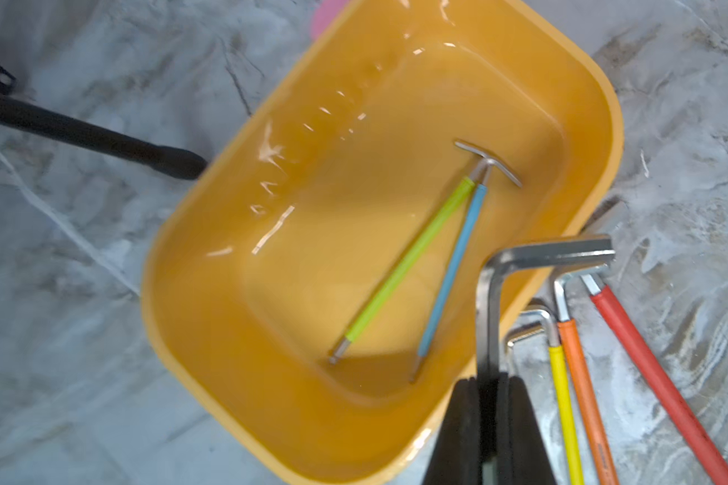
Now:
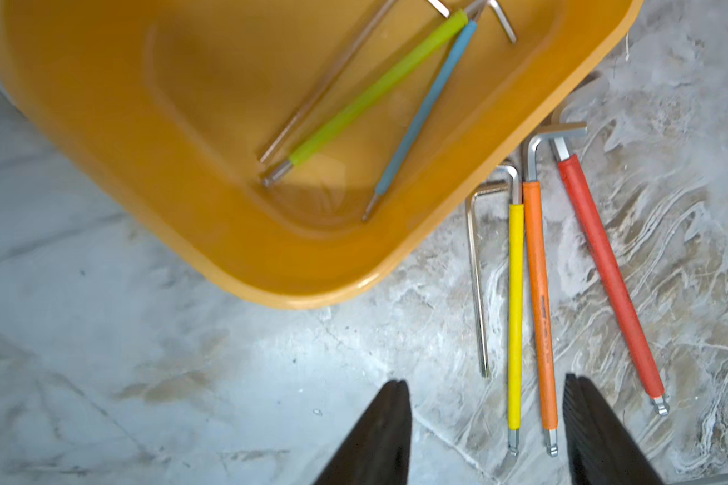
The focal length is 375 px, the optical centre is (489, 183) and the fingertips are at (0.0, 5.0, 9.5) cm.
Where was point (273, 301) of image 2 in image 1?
out of view
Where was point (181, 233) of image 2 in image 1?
[258, 439]
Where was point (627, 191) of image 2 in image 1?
[680, 311]
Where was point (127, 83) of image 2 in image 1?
[232, 302]
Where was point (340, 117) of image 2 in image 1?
[383, 290]
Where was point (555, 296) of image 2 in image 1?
[618, 439]
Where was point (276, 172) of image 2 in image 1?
[338, 349]
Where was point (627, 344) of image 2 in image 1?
out of view
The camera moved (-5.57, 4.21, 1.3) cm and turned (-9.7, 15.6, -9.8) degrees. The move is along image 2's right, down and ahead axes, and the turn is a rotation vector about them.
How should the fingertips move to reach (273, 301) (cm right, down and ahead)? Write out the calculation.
In image 1: out of view, so can't triangulate
Depth ≈ 14.6 cm
Right of the camera ≈ -8.4 cm
Down from the camera ≈ 4.3 cm
Offset = (right, down, depth) - fingertips = (-8.4, 4.3, 14.6) - (0.0, 5.0, 9.5) = (-8.4, -0.7, 5.1) cm
Would closing now pinch that exact spot? no
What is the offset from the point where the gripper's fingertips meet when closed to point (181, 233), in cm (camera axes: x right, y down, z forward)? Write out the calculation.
In image 1: (258, 439)
Lens distortion: small, but non-square pixels can throw off triangulation
Depth ≈ 13.9 cm
Right of the camera ≈ -11.5 cm
Down from the camera ≈ 1.7 cm
Offset = (right, down, depth) - fingertips = (-11.5, 1.7, 13.9) - (0.0, 5.0, 9.5) = (-11.5, -3.3, 4.4) cm
Would closing now pinch that exact spot? no
